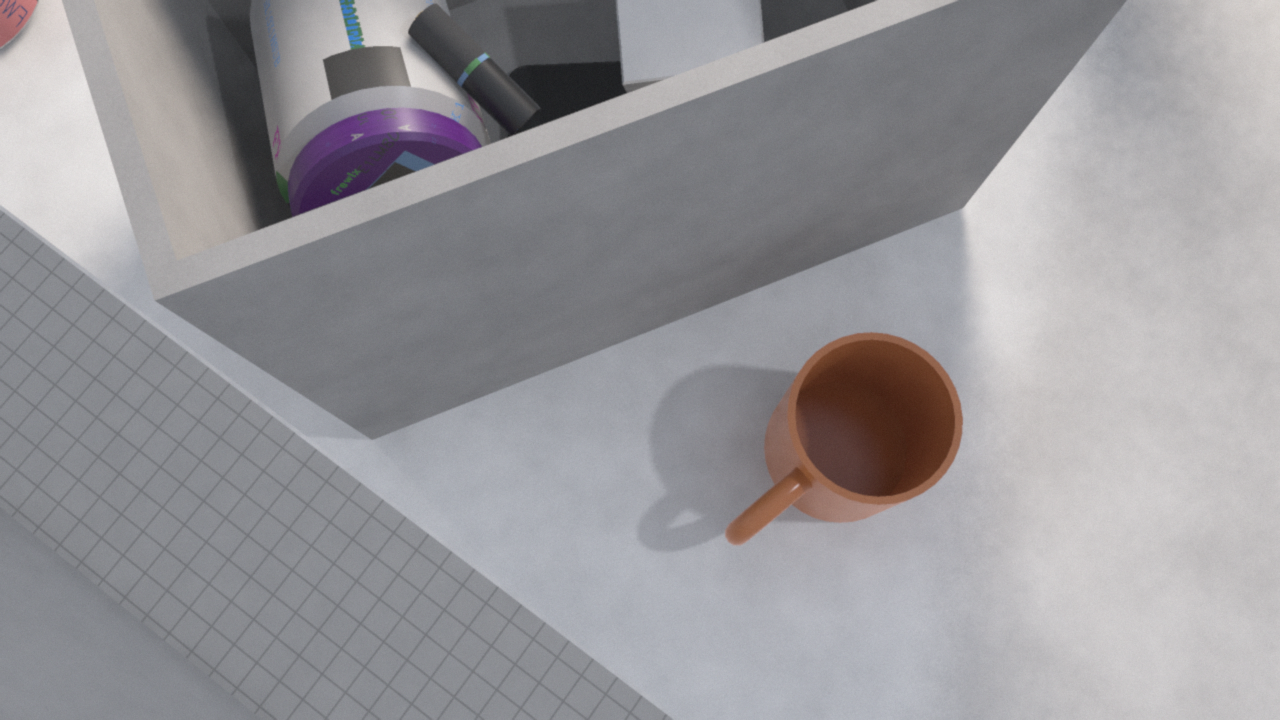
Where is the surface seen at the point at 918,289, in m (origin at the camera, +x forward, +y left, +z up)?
(0.496, -0.132, 0.033)

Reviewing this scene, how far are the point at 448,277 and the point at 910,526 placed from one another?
0.821ft

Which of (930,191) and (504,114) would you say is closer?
(504,114)

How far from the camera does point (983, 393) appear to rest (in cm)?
48.5

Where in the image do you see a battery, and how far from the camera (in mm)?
(473, 69), 355 mm

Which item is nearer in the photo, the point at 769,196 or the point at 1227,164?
the point at 769,196

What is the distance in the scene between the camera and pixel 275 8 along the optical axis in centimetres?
37.4

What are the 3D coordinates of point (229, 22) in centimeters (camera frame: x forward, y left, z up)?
(47.3, 18.5, 15.2)

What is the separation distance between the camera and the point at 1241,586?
0.46 m

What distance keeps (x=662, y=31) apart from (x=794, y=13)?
114 millimetres

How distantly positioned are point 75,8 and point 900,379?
324 mm

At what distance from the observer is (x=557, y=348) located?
1.501ft

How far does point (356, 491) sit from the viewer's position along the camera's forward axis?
1.24 metres

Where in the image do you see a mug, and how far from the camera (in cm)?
(857, 433), 47.6 cm

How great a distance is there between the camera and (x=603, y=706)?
46.48 inches

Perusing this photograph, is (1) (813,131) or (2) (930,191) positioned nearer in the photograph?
(1) (813,131)

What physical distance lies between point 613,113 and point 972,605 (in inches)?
11.63

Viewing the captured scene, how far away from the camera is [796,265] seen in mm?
484

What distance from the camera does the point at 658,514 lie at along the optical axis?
47.2cm
